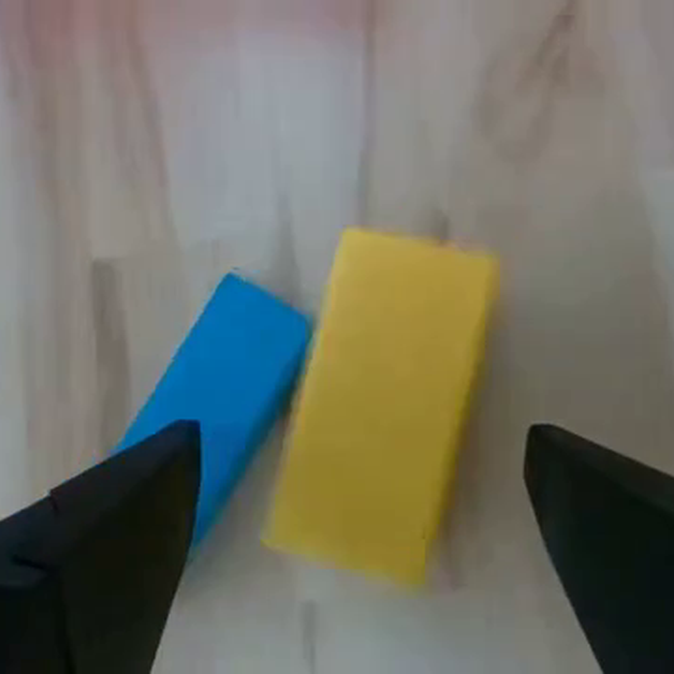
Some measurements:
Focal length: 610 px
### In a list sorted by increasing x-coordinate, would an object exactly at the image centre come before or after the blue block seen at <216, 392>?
After

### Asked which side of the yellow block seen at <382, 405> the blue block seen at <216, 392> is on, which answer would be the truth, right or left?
Left

